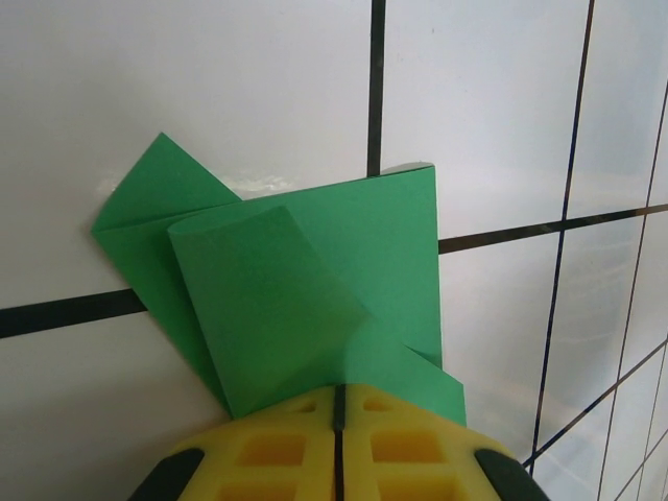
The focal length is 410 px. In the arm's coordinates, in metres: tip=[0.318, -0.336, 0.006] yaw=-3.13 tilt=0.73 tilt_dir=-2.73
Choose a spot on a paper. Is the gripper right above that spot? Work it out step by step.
Paper: at (314, 262)
Going straight down, the gripper lands at: (334, 400)
Error right in the image ~ -0.006 m
Error up in the image ~ 0.034 m
Image right, in the arm's axes = (cos(yaw), sin(yaw)) = (cos(-3.13), sin(-3.13)) = (-1.000, -0.012)
Image up, in the arm's axes = (-sin(yaw), cos(yaw)) = (0.012, -1.000)
Move = error right * image right + error up * image up = -0.006 * (-1.000, -0.012) + 0.034 * (0.012, -1.000) = (0.006, -0.034) m
Target = tip + move = (0.318, -0.336) + (0.006, -0.034) = (0.324, -0.370) m
Distance to move = sqrt(0.006**2 + (-0.034)**2) = 0.035 m
Lined up (within 0.02 m)? 0.035 >= 0.02, so no
